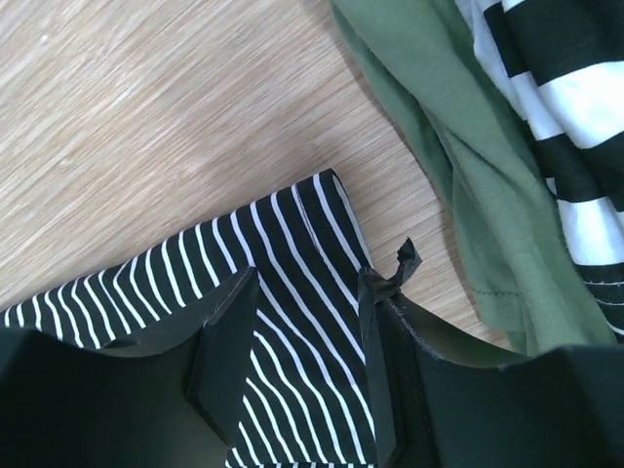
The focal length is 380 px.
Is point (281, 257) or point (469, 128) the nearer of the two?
point (469, 128)

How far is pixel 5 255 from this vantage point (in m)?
0.210

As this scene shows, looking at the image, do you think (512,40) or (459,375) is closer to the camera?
(459,375)

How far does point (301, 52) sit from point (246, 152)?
49 mm

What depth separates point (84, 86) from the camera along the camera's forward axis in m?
0.180

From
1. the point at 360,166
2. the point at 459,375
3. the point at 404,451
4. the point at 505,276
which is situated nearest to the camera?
the point at 459,375

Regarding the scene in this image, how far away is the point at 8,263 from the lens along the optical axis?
0.691 ft

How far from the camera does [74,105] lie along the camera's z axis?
18.3 centimetres

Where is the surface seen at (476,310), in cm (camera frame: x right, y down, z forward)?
(7.2, 3.4, 16.7)

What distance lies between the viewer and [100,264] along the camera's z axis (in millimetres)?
199

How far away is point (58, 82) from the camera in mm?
182

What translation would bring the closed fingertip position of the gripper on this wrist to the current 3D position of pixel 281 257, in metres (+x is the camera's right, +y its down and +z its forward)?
(-0.012, -0.007, 0.022)

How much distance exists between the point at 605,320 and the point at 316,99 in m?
0.131

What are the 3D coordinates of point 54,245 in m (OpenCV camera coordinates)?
(-0.139, 0.006, 0.202)

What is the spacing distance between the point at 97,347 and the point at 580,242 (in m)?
0.217

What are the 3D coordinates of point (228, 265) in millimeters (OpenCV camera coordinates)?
(-39, 15, 177)

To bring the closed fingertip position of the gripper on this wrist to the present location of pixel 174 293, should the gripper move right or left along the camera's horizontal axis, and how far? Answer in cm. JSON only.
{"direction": "left", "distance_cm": 6.5}

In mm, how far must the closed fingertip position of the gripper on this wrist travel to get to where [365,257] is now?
31

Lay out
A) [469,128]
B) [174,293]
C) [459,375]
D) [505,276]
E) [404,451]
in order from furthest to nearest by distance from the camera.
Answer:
1. [174,293]
2. [505,276]
3. [469,128]
4. [404,451]
5. [459,375]

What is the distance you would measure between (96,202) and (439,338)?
18.0cm

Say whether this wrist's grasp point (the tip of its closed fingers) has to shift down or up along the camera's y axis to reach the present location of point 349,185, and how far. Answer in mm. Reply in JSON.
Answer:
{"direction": "up", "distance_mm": 39}

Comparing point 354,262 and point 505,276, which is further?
point 354,262

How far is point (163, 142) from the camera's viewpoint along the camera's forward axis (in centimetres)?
17.8

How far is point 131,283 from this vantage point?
18.7cm

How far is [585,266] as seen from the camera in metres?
0.106

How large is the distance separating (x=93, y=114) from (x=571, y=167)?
19.7cm

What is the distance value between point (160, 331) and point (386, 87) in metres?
0.114
